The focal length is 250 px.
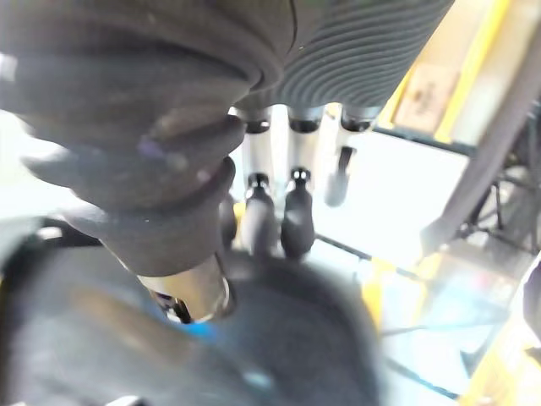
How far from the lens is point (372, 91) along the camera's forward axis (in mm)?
105

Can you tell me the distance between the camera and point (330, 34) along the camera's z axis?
99 mm

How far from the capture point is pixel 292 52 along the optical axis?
7.3 cm

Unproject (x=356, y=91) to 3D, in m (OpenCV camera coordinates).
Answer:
(0.039, -0.051, 0.105)

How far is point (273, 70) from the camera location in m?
0.069

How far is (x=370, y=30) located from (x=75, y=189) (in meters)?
0.097

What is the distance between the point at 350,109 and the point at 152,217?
98 millimetres

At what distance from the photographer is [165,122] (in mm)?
59

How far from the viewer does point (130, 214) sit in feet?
0.238

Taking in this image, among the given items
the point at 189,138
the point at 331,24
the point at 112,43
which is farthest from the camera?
the point at 331,24

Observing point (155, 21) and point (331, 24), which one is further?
point (331, 24)

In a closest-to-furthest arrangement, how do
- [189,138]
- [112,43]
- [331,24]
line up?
[112,43], [189,138], [331,24]

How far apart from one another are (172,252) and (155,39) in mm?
65

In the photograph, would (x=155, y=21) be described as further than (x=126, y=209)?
No

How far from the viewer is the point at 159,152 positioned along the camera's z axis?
0.062 m

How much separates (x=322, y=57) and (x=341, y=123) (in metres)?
0.036

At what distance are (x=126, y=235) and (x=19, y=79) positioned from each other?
4.4cm

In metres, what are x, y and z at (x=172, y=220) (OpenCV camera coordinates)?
(-0.028, 0.002, 0.078)

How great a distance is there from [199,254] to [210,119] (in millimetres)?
55

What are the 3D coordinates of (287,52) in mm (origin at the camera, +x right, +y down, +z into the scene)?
(7, -44, 69)

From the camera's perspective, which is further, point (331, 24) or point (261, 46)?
point (331, 24)

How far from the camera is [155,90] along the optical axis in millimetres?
51

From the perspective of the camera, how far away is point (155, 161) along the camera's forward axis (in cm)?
6.4
